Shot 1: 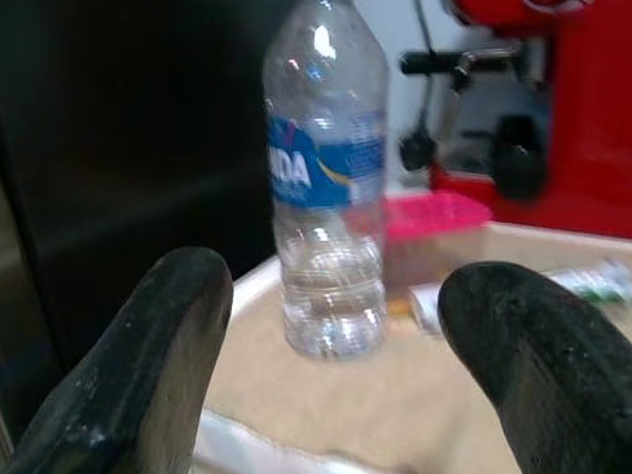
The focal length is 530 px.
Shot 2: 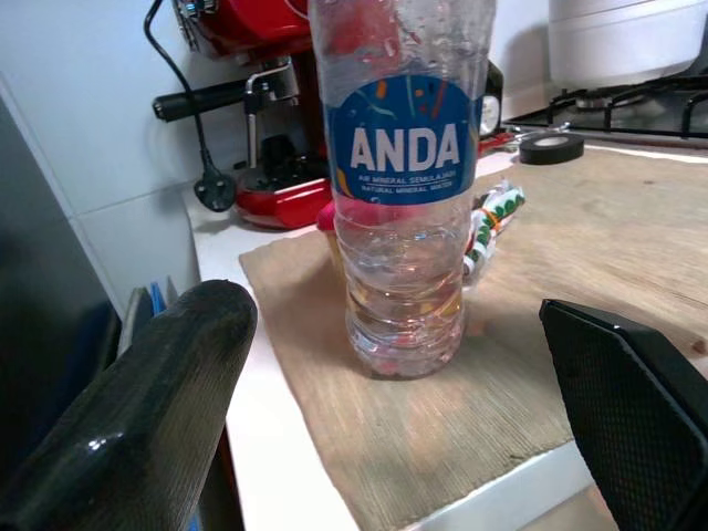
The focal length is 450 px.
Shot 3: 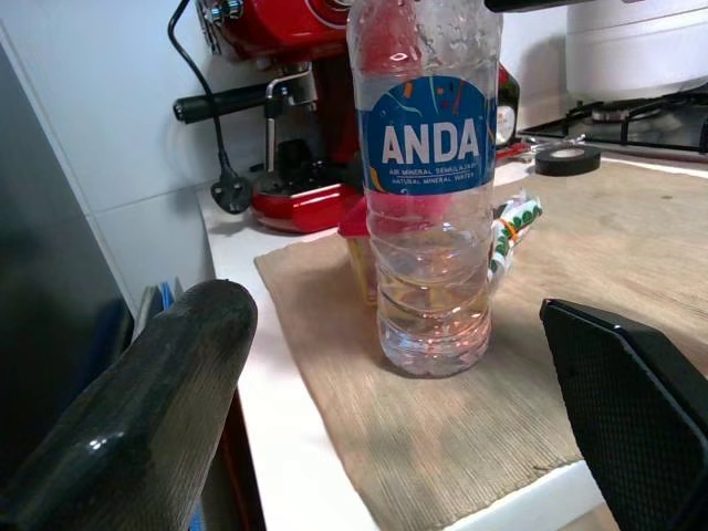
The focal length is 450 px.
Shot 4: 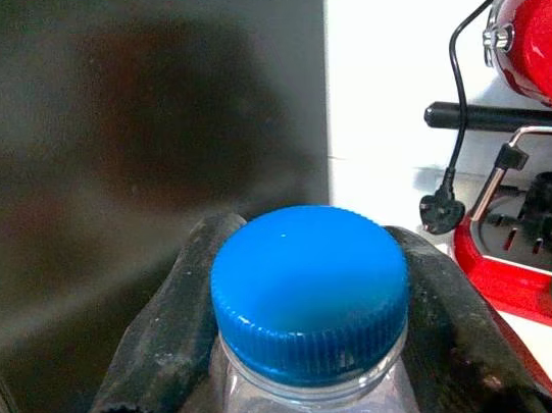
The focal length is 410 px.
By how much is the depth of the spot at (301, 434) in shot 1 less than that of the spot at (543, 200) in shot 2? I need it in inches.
5.3 in
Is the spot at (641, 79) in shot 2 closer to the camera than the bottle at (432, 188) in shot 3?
no
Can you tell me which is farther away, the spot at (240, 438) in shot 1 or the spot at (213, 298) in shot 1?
the spot at (240, 438) in shot 1
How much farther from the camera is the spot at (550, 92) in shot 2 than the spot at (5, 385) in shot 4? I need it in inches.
19.4 in
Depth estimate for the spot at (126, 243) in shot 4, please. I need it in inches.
13.2 in
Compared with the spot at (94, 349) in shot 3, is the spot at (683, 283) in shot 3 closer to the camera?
yes
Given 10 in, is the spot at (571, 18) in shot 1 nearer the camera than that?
no
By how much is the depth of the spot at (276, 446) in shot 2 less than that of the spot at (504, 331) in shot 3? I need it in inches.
1.9 in
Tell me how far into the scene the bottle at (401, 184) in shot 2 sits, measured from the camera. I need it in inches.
6.9 in
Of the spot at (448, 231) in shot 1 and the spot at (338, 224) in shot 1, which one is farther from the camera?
the spot at (448, 231) in shot 1
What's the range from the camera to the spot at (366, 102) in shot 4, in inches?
22.5 in
